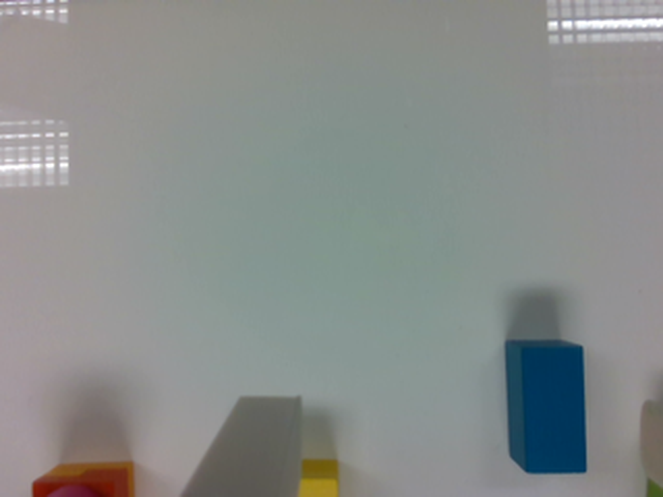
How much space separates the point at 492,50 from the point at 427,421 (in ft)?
0.642

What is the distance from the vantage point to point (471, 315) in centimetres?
33.1

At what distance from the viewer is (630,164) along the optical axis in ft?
1.083

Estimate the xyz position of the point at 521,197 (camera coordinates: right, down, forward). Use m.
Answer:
(0.098, -0.026, 0.331)

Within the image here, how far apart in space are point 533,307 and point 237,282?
15.5 centimetres

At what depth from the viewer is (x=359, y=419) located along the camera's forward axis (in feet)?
1.088

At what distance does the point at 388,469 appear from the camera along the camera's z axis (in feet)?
1.086

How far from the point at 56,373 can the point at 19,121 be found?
0.442 feet

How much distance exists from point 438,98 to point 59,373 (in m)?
0.246

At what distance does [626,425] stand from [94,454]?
10.86 inches

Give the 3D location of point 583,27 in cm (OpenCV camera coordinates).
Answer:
(12.9, -11.4, 33.2)

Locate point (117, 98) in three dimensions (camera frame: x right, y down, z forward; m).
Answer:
(-0.114, -0.079, 0.338)

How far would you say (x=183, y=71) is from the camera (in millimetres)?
337

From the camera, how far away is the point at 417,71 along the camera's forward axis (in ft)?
1.095

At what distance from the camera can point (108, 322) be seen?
33.6 centimetres

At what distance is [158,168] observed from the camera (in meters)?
0.337

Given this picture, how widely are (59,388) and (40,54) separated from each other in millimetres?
176

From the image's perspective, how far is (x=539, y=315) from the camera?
1.083 ft
